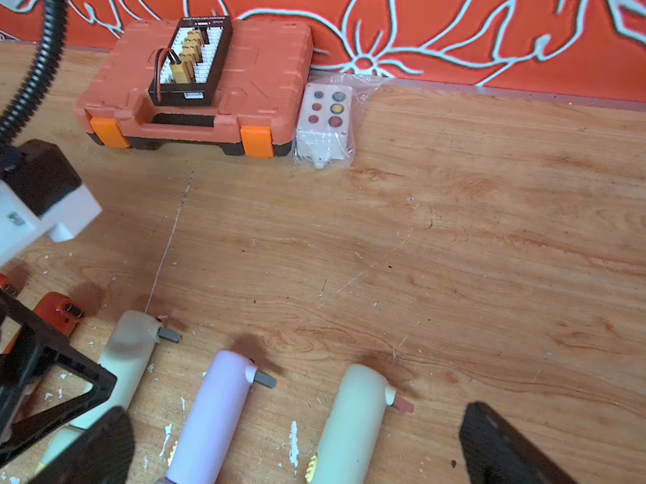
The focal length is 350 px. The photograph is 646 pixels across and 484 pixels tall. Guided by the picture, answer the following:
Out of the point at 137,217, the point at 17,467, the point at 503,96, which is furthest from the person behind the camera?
the point at 503,96

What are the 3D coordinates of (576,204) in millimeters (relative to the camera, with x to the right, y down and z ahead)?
(259, -37, 377)

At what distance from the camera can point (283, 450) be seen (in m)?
0.274

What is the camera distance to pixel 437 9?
43.1cm

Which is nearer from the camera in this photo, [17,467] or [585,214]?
[17,467]

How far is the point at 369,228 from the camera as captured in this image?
0.368 meters

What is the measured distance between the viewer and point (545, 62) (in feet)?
1.484

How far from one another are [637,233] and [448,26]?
11.74 inches

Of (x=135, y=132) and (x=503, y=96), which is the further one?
(x=503, y=96)

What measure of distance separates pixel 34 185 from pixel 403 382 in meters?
0.283

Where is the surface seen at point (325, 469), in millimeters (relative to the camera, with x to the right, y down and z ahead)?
(1, 141, 238)

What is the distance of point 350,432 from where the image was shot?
0.820 feet

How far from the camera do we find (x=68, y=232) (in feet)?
0.592

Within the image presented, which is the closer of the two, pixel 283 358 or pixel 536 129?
pixel 283 358

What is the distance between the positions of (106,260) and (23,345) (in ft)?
0.682

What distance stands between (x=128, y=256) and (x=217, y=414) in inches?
7.62

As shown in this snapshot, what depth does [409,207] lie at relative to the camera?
379 millimetres

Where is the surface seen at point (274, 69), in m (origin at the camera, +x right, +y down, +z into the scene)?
(-0.060, -0.196, 0.409)

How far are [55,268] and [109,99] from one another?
19.2 cm

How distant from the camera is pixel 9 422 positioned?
15.5 cm

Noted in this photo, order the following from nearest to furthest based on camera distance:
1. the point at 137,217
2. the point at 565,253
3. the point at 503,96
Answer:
the point at 565,253 < the point at 137,217 < the point at 503,96

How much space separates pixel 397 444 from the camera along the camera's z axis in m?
0.277

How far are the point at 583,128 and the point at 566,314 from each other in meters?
0.233
